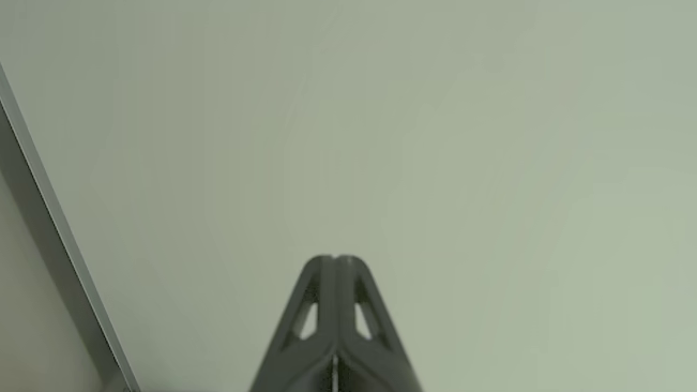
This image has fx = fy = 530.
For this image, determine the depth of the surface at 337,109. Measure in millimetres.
592 millimetres
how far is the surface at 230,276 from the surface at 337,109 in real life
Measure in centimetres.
28.7 centimetres
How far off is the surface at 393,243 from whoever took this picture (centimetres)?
67.7 centimetres
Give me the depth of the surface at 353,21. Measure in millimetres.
545 millimetres
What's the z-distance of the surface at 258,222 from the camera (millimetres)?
670 millimetres
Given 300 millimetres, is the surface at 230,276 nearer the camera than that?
no
